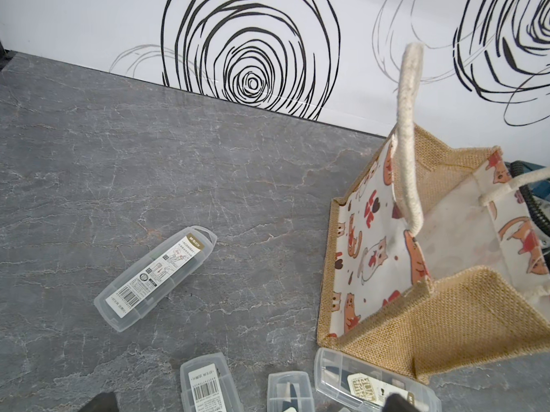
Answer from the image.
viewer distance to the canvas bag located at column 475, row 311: 23.3 centimeters
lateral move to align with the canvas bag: 19.0 centimeters right
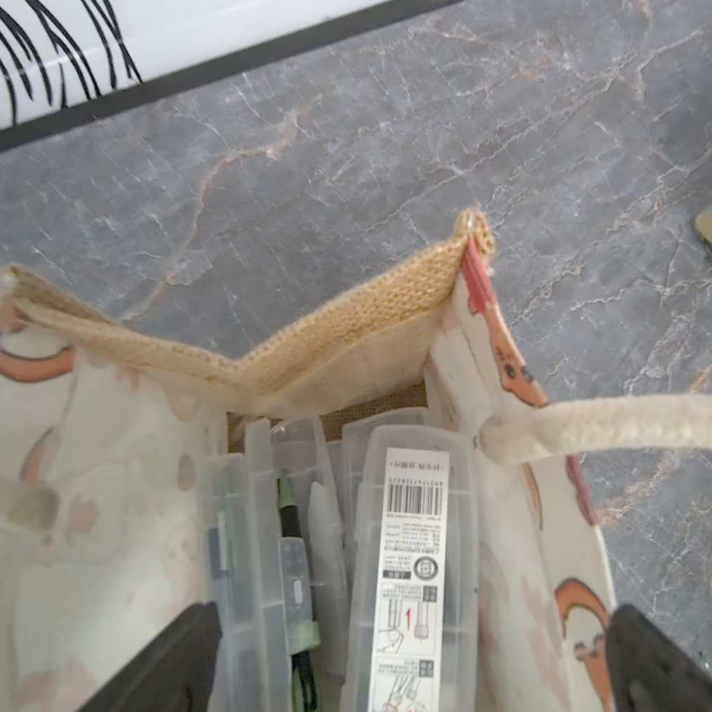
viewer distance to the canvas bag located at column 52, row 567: 13.2 centimeters
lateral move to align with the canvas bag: 10.1 centimeters left
